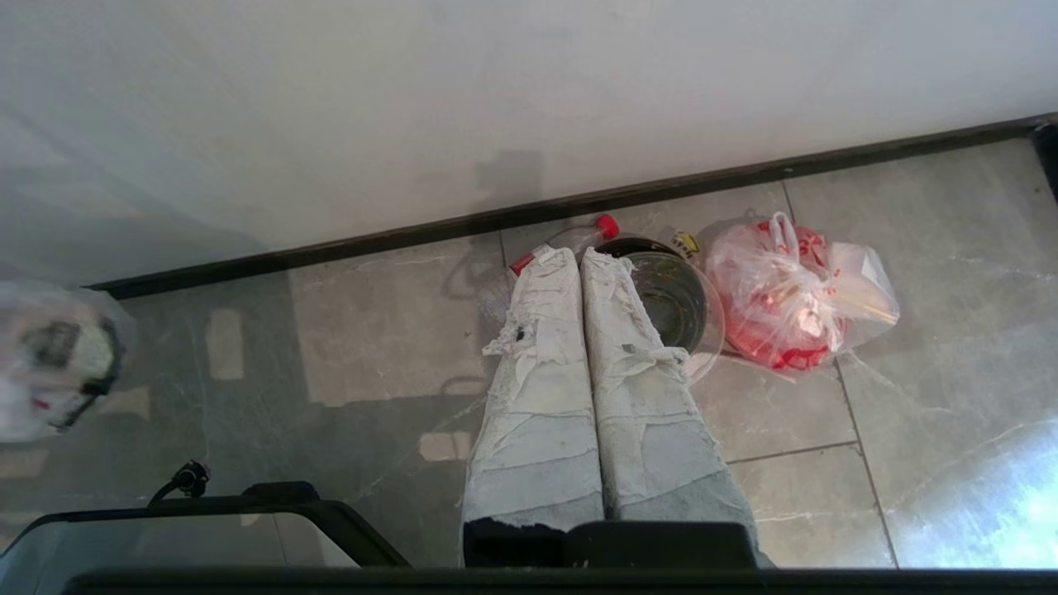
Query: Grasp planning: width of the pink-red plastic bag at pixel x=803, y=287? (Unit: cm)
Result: Approx. 18.8 cm
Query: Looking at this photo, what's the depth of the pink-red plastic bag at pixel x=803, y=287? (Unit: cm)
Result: Approx. 60.7 cm
